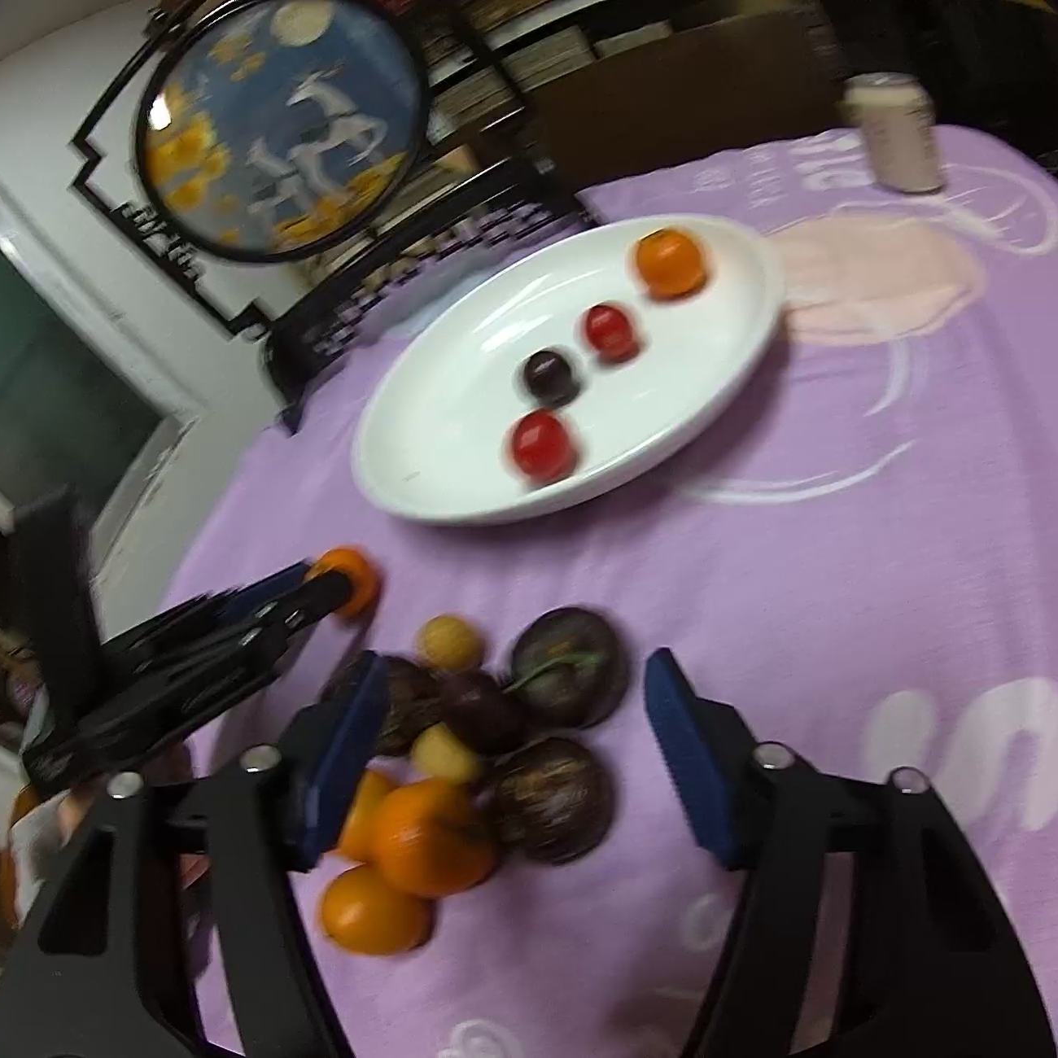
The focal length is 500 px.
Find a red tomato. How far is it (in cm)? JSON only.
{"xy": [541, 449], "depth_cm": 20.7}
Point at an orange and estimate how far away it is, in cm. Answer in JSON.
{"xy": [433, 846], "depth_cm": 12.4}
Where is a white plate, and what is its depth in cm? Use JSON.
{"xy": [437, 424], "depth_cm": 31.1}
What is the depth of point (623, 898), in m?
0.12
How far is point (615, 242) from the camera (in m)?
0.30
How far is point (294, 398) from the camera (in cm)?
51.5
